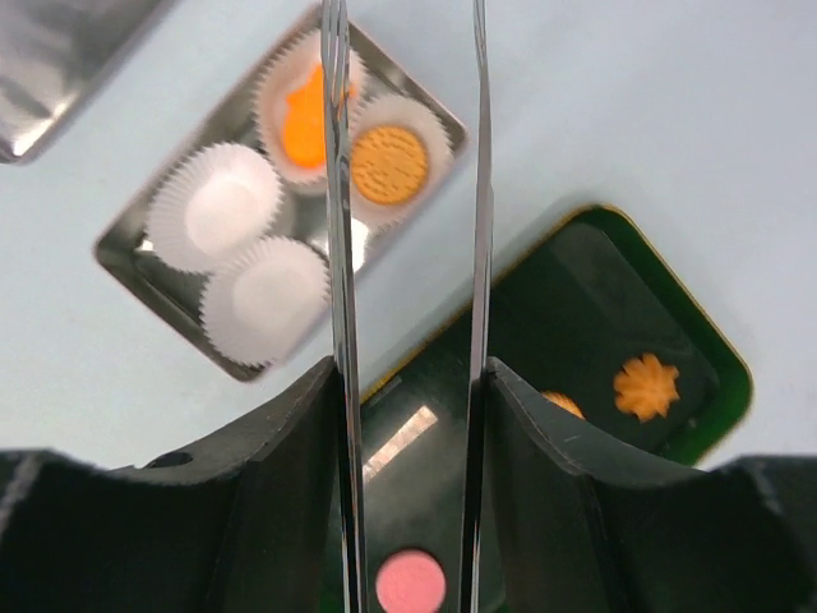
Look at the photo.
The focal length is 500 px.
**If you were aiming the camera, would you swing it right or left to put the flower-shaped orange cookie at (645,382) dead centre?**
right

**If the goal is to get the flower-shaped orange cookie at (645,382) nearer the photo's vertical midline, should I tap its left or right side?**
right

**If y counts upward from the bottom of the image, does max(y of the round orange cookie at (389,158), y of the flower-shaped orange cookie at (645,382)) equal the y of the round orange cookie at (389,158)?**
yes

